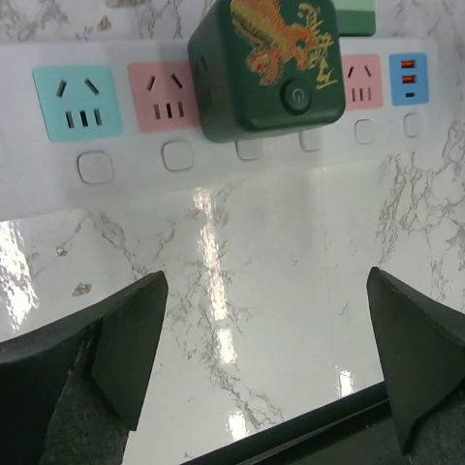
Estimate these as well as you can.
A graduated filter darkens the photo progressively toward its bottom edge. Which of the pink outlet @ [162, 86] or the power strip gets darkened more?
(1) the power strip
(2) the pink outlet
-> (1) the power strip
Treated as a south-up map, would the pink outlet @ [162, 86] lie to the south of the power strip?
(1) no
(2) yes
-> (2) yes
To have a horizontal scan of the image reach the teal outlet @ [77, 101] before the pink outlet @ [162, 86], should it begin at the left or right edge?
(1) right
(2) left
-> (2) left
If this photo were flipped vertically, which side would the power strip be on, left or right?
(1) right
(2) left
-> (2) left
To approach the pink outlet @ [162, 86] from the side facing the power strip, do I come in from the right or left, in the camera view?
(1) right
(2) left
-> (2) left
